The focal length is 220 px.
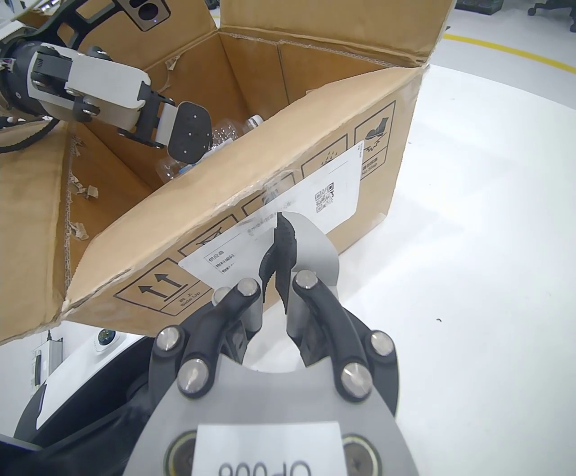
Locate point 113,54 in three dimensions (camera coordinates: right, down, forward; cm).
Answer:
(-20.1, -22.1, 25.1)

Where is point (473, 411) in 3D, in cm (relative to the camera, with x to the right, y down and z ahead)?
(15.5, 13.9, 14.9)

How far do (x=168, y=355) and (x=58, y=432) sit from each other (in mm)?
802

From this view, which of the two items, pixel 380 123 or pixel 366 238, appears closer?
pixel 380 123

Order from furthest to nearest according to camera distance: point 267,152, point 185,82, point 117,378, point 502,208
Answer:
point 117,378 → point 185,82 → point 502,208 → point 267,152

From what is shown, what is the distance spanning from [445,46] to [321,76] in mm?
2126

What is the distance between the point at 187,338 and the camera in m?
0.070

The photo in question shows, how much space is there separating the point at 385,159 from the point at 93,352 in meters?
0.778

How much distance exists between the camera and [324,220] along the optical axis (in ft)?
0.538

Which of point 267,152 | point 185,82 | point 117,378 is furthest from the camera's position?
point 117,378

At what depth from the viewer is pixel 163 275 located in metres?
0.115

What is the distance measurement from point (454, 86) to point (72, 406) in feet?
3.498

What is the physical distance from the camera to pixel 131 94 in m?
0.109

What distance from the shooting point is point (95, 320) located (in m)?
0.111

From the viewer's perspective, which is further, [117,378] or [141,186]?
[117,378]

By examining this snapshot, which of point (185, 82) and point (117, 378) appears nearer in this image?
point (185, 82)

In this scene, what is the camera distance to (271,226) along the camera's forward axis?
13.3 centimetres

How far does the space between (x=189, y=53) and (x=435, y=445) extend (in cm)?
49.3

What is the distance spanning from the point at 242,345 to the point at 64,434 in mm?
797

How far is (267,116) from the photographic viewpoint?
1.065 feet

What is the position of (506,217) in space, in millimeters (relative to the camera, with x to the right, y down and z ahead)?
(249, -16, 212)

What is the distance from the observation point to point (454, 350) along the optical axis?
0.567 feet

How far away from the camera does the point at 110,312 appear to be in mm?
112
